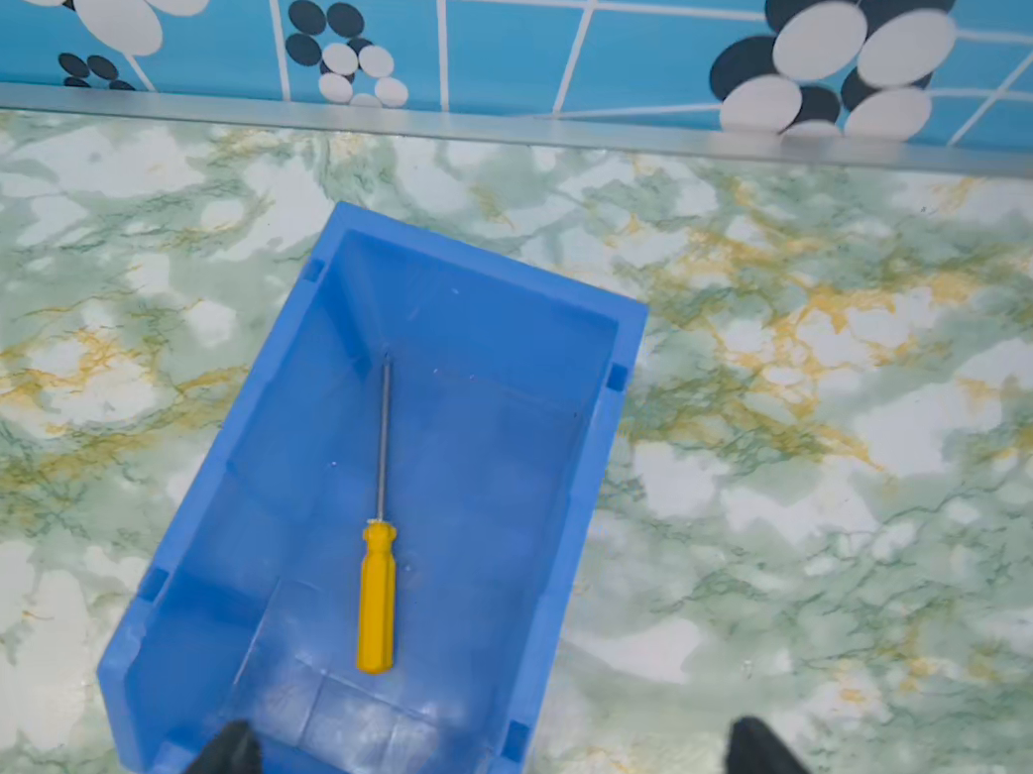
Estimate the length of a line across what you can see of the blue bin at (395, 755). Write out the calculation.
True span ≈ 15.3 cm
Opposite edges: (209, 451), (561, 621)
Apparent span = √((561 − 209)² + (621 − 451)²) = 391 px
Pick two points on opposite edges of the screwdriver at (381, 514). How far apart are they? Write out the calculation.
True span ≈ 16.6 cm
Opposite edges: (374, 673), (388, 356)
Apparent span = √((388 − 374)² + (673 − 356)²) = 317 px
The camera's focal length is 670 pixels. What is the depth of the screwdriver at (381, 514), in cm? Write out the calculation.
Depth = focal length × true span ÷ apparent span = 670 × 16.6 ÷ 317 = 35.1 cm
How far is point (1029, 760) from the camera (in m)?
0.341
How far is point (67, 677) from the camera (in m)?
0.344
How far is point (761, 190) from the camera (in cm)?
47.1
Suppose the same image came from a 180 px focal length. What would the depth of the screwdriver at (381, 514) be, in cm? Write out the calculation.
Depth = focal length × true span ÷ apparent span = 180 × 16.6 ÷ 317 = 9.4 cm
